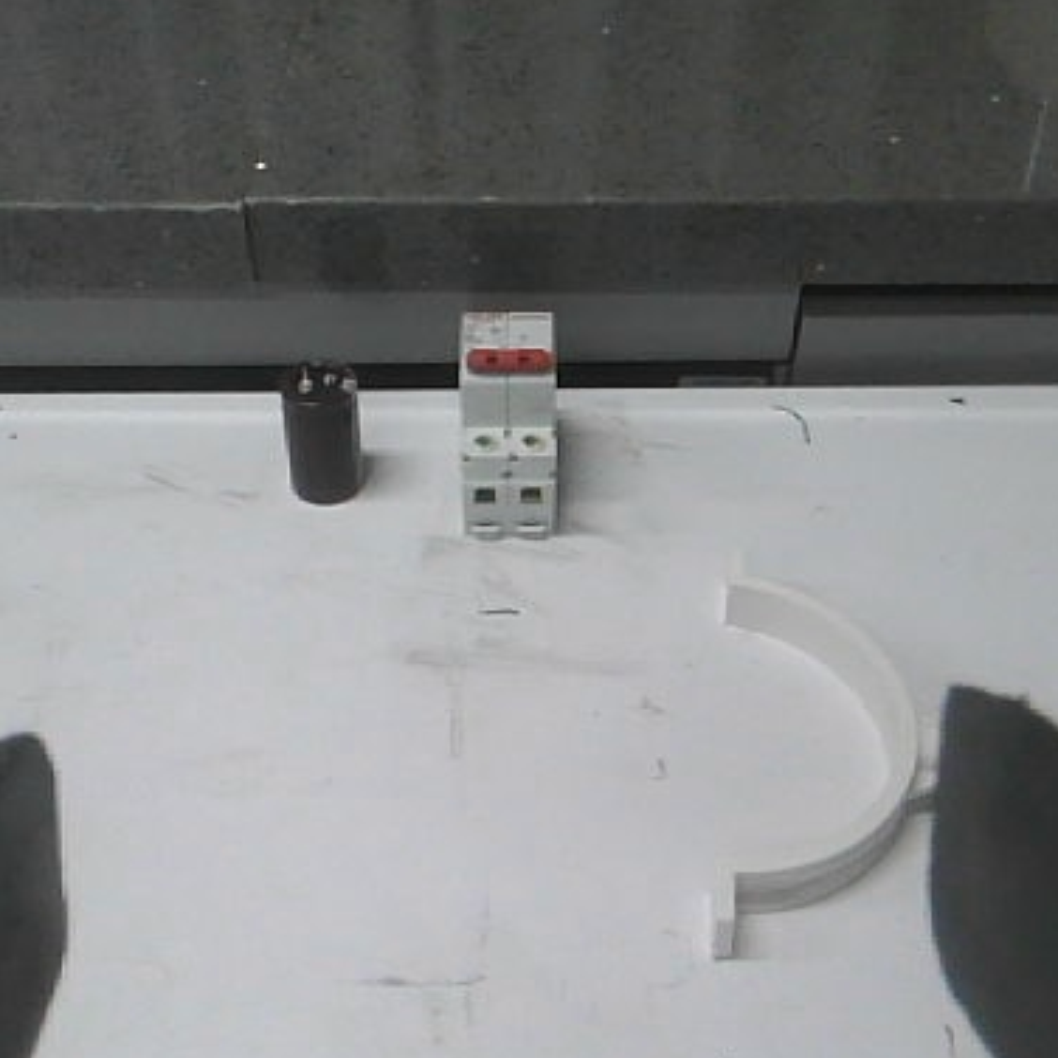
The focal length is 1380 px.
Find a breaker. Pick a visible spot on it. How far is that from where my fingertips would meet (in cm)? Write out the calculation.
Where the fingertips would meet: at (516, 831), depth ≈ 11.7 cm
Breaker: at (505, 344), depth ≈ 51.1 cm
Forward = object depth - fingertip depth = 51.1 - 11.7 = 39.4 cm
Right of the fingertips ≈ 0.6 cm
Down from the fingertips ≈ -7.1 cm
Total distance = sqrt(forward^2 + right^2 + down^2) = sqrt(39.4^2 + 0.6^2 + (-7.1)^2) = 40.0 cm
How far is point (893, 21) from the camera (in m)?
0.665
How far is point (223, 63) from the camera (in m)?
0.643
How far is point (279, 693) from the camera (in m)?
0.477
